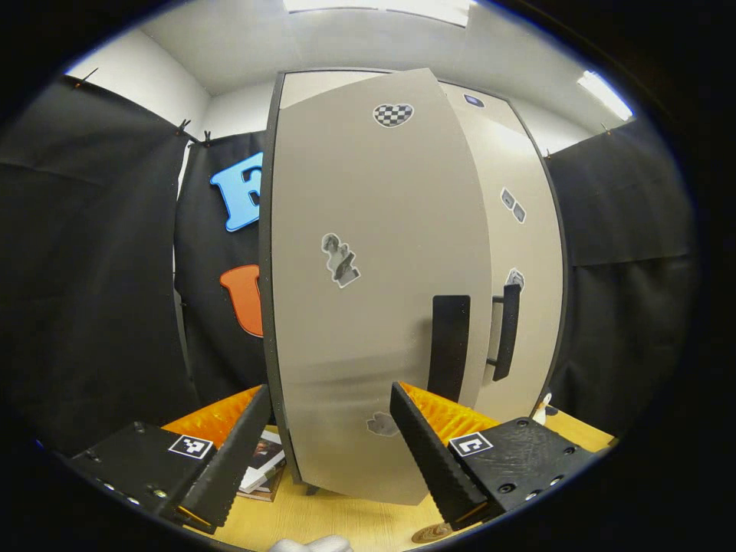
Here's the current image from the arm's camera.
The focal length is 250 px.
Question: is the spot at pixel (209, 372) closer than 1200 mm to the camera
Write 1 for yes and 0 for no.
Answer: 1

Question: the depth at the spot at pixel (147, 257)? Answer in a sentence.
Answer: It's roughly 535 mm from the lens.

Question: Along the viewing direction, how far away is the spot at pixel (332, 264)? Tell me briefly.
Answer: Depth: 259 mm.

Question: How far is the spot at pixel (277, 147) from where the picture was taken? Tell me briefly.
Answer: Approximately 271 mm.

